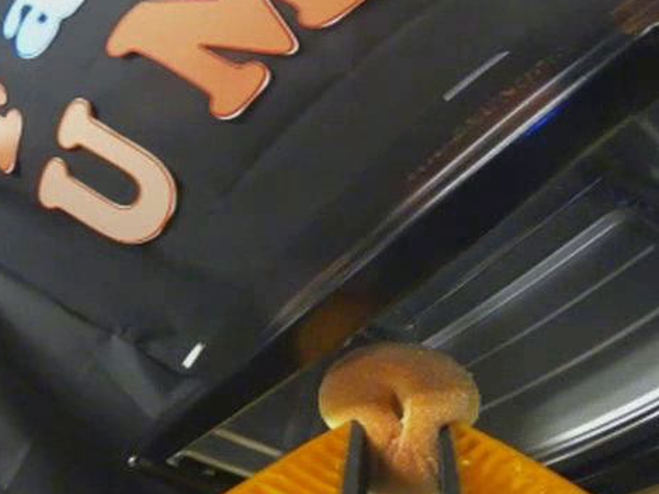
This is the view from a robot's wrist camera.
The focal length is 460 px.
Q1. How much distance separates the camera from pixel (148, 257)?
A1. About 85.3cm.

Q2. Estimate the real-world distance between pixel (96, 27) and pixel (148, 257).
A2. About 50.6cm.

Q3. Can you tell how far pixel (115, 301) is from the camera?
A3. About 94.2cm.

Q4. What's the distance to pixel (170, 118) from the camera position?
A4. About 69.3cm.

